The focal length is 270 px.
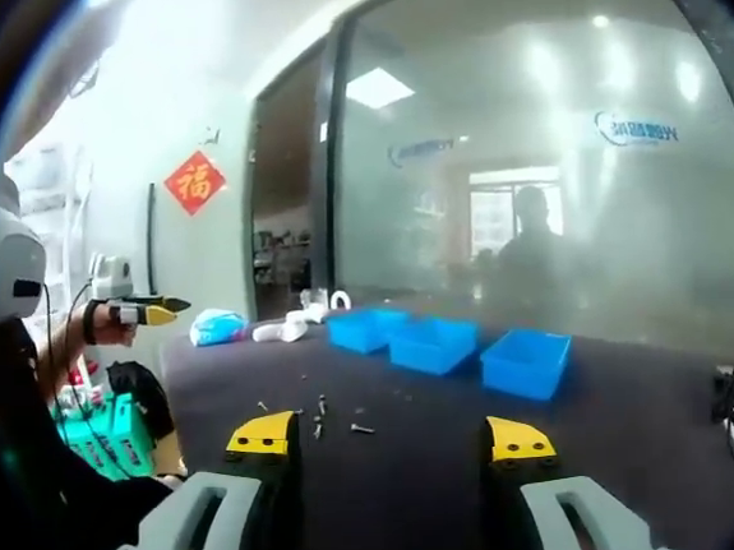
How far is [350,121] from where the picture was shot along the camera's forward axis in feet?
3.18

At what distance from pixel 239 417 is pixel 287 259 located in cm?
127.7

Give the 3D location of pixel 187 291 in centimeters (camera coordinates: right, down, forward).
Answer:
(-118.5, 8.7, 148.7)

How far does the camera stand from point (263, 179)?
1622 millimetres

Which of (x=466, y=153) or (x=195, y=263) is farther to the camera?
(x=195, y=263)

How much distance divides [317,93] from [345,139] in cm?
34.5

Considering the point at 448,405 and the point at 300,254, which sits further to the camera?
the point at 300,254

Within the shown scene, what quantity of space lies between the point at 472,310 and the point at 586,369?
0.38 meters

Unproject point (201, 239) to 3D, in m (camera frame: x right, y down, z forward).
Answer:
(-1.097, -0.247, 1.532)

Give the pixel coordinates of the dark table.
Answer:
(637,424)

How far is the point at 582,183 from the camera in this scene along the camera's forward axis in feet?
1.49

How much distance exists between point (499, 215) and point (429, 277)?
0.28 meters

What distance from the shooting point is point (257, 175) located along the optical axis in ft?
5.52

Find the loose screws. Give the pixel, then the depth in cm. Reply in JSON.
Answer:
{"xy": [318, 429], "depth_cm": 27.2}

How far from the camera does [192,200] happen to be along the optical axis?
1.46 meters

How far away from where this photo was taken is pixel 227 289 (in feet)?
5.48

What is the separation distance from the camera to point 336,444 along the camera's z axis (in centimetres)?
24.7

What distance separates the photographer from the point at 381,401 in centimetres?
33.8

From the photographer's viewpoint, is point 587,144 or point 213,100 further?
point 213,100
